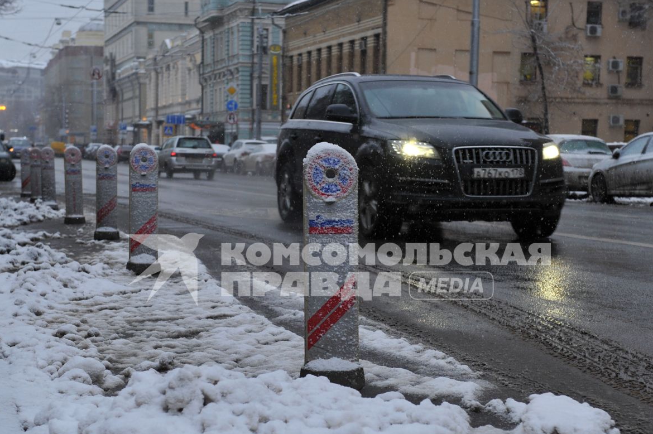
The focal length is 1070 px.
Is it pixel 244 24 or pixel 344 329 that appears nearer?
pixel 344 329

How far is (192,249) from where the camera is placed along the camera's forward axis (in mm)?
10627

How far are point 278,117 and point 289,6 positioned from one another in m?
11.9

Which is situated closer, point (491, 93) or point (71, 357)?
point (71, 357)

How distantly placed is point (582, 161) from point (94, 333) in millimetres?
21419

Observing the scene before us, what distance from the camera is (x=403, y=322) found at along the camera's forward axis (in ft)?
21.1

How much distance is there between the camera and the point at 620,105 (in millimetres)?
53555

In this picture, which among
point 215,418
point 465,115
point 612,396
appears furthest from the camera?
point 465,115

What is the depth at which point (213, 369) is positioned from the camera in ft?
13.8

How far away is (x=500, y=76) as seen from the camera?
171 ft

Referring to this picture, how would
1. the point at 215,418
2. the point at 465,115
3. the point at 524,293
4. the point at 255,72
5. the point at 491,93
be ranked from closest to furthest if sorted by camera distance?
the point at 215,418 < the point at 524,293 < the point at 465,115 < the point at 491,93 < the point at 255,72

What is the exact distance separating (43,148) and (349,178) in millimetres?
15502

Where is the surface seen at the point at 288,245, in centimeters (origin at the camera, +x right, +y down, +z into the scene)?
(-38, 28, 1075)

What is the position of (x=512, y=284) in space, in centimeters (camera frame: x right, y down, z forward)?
(139, 50, 798)

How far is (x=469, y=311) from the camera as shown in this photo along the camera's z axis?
22.2 feet

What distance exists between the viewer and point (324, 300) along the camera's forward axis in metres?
4.78

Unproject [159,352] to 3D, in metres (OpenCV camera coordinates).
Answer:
(-0.86, 0.70, 5.51)

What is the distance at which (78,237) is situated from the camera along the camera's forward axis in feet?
39.3

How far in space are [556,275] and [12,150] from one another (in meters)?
44.6

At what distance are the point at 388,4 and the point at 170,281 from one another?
43784mm

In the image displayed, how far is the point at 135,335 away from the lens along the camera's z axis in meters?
6.01

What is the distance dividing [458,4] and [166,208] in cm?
3661

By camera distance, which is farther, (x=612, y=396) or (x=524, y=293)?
(x=524, y=293)
